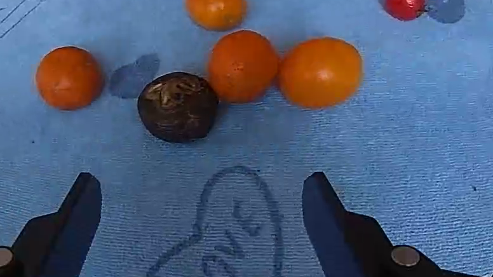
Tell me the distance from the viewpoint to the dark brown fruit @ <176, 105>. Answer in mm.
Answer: 192 millimeters.
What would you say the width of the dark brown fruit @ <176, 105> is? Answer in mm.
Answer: 41 millimeters.
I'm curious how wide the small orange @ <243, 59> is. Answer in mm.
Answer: 36 millimeters.
